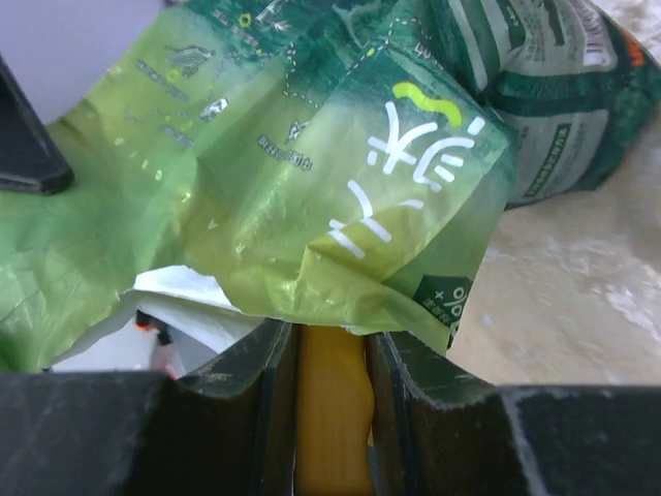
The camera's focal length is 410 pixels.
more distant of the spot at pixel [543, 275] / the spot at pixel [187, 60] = The spot at pixel [543, 275]
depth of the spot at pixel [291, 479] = 100 millimetres
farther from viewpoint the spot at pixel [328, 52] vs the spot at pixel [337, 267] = The spot at pixel [328, 52]
